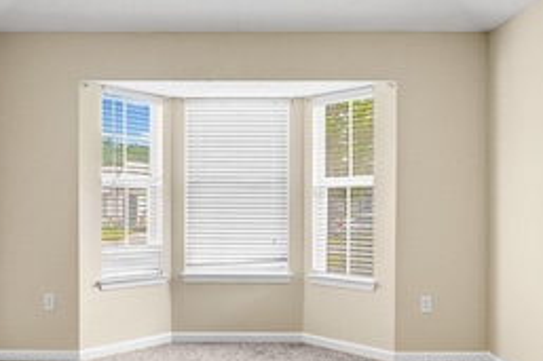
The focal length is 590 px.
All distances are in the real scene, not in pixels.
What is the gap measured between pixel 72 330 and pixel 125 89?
5.95 ft

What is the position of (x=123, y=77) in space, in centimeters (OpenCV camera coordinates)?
(-105, -72, 416)

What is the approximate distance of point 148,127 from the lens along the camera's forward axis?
15.4 feet

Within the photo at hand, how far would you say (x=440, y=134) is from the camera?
4.19 m

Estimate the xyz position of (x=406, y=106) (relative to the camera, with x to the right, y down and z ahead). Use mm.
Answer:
(919, -501, 4192)

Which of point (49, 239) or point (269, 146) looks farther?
point (269, 146)

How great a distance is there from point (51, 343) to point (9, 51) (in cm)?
205

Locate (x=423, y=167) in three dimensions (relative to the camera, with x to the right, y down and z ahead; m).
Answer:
(1.04, -0.08, 4.18)

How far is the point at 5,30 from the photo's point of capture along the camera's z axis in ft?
13.3

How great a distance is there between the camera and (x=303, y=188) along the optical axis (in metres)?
4.82

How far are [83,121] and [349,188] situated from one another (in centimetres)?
202

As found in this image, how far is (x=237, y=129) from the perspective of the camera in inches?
190

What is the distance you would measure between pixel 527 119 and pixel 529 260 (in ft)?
2.79

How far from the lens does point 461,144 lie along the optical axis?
4193 mm

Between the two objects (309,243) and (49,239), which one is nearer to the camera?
(49,239)

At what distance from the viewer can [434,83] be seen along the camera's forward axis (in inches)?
166

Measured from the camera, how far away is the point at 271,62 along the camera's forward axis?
13.9 feet

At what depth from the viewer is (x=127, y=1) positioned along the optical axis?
3.79 metres

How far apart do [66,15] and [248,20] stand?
1.20m

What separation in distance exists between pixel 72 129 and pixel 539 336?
10.7 ft
